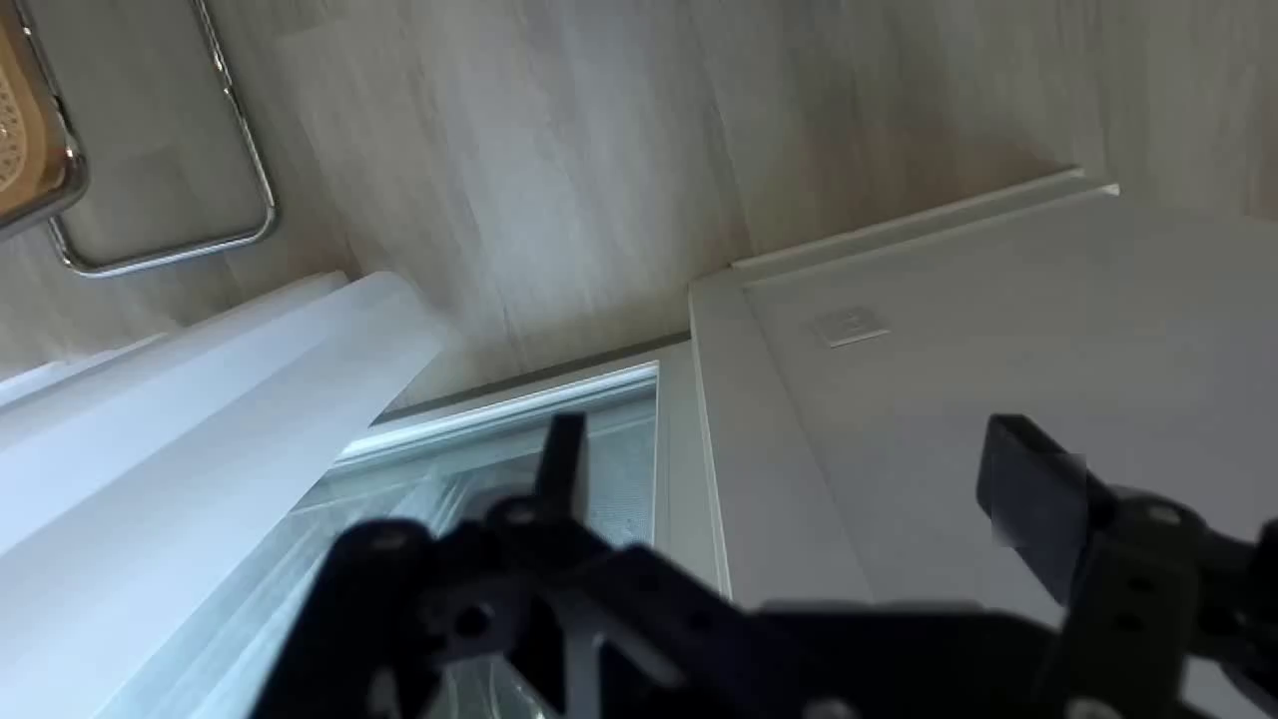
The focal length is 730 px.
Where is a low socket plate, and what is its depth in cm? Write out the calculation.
Pixel: (849, 327)
Opposite edges: (815, 335), (878, 317)
Span in the image = √((878 - 815)² + (335 - 317)²) = 66 px
True span ≈ 7.7 cm
Depth = focal length × true span / span in the image = 730 × 7.7 / 66 = 85.2 cm
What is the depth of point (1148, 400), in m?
0.539
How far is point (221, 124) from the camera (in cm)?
122.7
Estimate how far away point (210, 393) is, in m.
0.773
